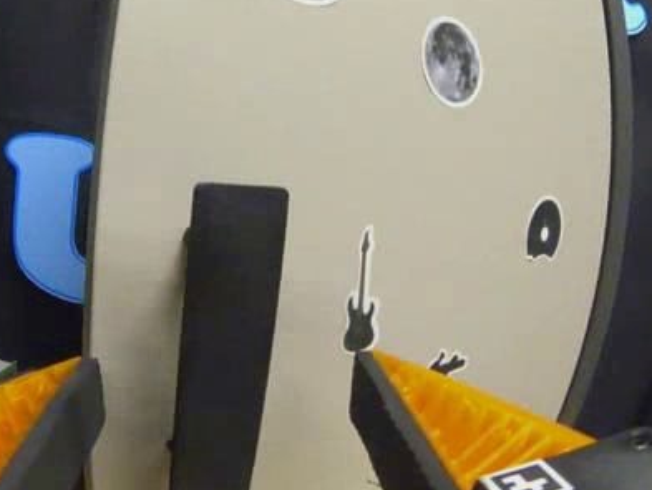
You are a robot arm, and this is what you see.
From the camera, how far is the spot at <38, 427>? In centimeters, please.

11.0

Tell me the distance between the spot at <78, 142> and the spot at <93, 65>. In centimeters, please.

13.6

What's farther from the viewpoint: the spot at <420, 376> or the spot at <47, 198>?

spot at <47, 198>

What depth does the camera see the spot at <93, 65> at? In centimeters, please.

69.8

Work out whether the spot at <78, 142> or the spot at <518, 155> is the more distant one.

spot at <78, 142>

